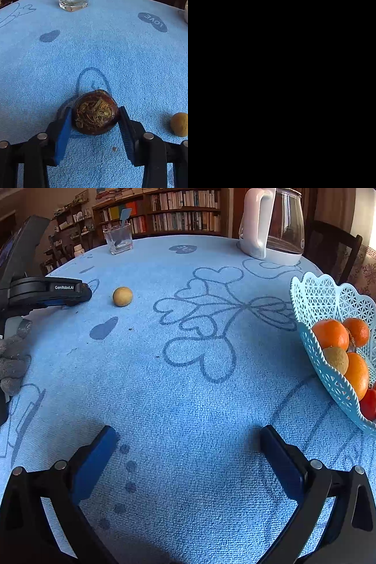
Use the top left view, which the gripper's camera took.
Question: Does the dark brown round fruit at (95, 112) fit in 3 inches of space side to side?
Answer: yes

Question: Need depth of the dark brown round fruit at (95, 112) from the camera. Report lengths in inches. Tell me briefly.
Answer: Close to 4.1 inches.

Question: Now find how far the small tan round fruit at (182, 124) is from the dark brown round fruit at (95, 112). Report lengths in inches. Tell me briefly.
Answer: ~3.5 inches

